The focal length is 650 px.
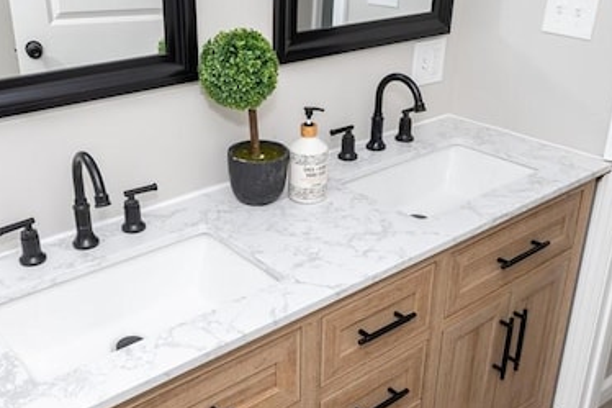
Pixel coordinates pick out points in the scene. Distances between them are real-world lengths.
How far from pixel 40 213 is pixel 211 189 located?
15.6 inches

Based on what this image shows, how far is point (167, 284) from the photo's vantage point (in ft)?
4.27

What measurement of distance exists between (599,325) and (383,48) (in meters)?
0.94

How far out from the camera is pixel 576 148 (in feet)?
5.60

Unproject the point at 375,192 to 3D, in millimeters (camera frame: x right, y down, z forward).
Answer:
(172, -29, 1656)

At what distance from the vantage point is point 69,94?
45.8 inches

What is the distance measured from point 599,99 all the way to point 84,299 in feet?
4.18

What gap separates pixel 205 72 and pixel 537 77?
918mm

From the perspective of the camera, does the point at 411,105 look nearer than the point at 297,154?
No

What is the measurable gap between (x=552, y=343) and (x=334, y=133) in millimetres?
836

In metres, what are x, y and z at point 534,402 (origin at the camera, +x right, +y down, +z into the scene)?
(0.63, 0.55, 1.88)

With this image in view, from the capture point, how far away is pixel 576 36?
63.8 inches

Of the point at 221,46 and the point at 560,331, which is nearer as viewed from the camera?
the point at 221,46

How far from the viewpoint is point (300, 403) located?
1.18 m

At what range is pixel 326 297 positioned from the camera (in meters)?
1.10

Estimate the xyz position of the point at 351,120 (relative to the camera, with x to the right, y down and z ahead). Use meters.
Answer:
(0.11, -0.22, 1.70)

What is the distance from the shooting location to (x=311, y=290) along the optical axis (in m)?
1.11

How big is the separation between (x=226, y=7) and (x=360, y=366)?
780 mm

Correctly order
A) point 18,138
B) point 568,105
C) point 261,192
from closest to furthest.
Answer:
point 18,138, point 261,192, point 568,105

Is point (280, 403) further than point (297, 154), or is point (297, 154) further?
point (297, 154)

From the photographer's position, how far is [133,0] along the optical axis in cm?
122

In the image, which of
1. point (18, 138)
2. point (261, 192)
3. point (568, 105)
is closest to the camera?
point (18, 138)

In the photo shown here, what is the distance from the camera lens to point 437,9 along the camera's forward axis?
5.80 feet
